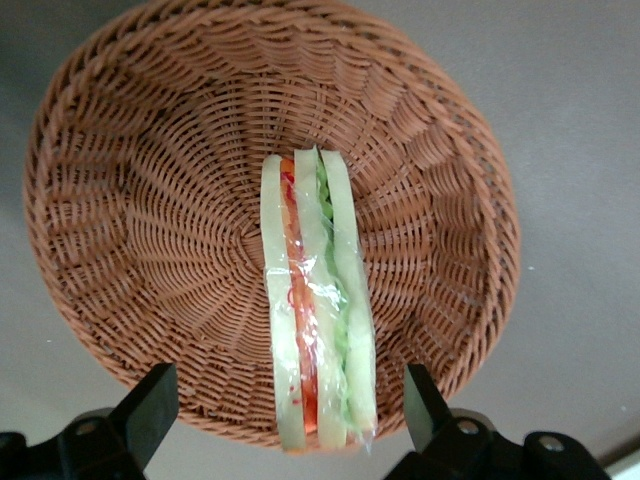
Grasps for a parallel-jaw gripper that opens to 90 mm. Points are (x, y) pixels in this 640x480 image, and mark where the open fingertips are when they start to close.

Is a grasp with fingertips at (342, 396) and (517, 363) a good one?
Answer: No

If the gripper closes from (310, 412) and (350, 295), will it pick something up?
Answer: No

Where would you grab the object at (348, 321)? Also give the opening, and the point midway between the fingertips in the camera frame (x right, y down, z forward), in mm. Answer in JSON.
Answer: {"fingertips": [[243, 306], [399, 379]], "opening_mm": 87, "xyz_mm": [0, 50, 195]}

